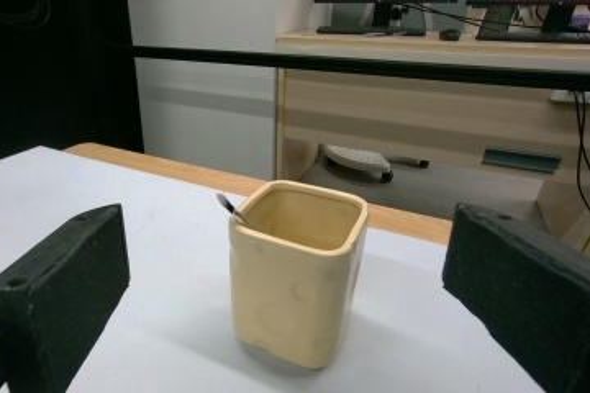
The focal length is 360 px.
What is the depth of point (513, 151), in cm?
119.7
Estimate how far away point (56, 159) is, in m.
0.613
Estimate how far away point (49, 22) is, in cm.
141.0
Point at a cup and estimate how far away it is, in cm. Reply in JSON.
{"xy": [295, 256], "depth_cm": 20.6}
